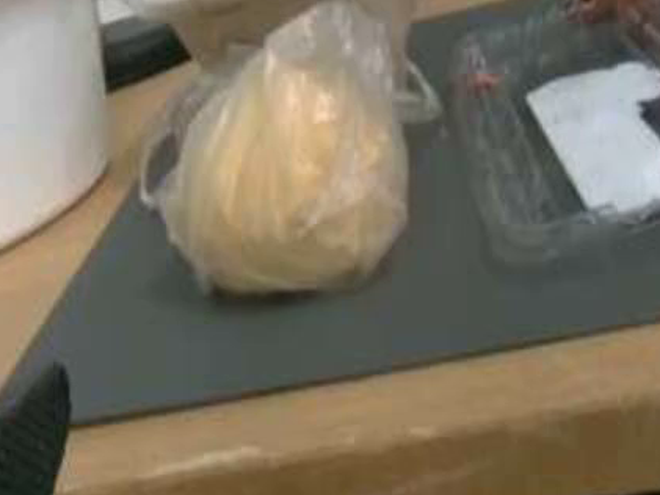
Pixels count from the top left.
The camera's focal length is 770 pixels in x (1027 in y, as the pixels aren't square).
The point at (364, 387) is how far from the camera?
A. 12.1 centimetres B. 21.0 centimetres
B
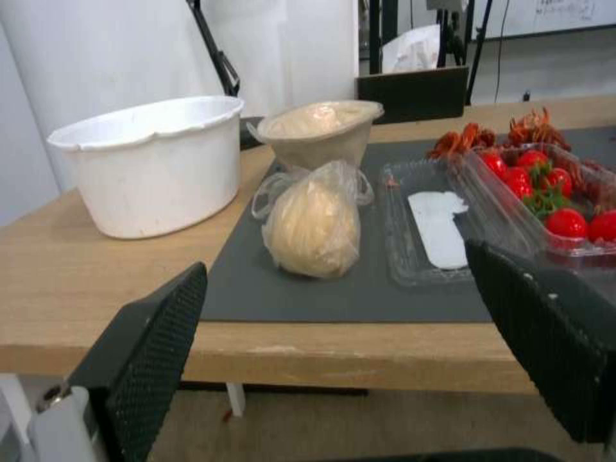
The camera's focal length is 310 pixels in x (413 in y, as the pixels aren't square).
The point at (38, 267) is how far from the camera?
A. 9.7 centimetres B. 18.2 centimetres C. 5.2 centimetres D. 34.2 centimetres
D
